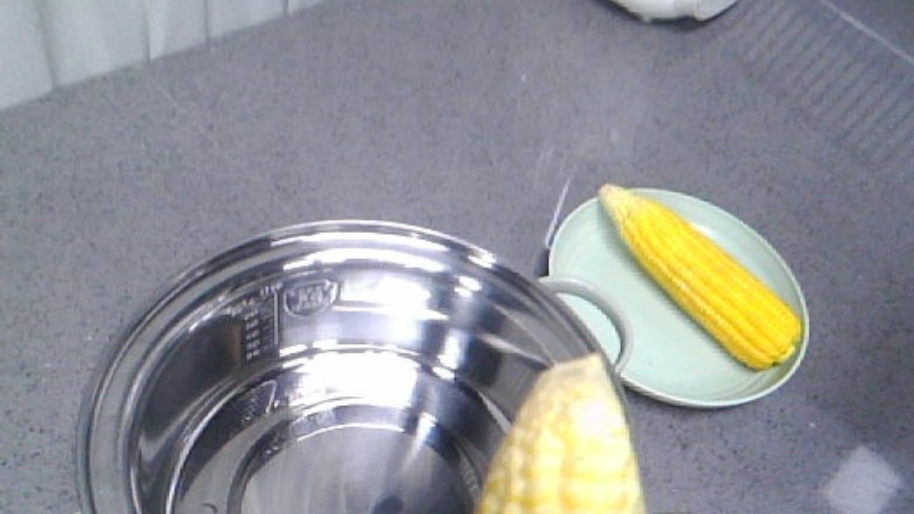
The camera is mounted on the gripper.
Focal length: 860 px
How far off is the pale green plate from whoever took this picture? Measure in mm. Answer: 609 mm from the camera.
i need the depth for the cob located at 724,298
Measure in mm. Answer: The depth is 604 mm.
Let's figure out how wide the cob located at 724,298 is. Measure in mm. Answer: Something like 49 mm.
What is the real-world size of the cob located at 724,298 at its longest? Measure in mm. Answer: 185 mm, roughly.
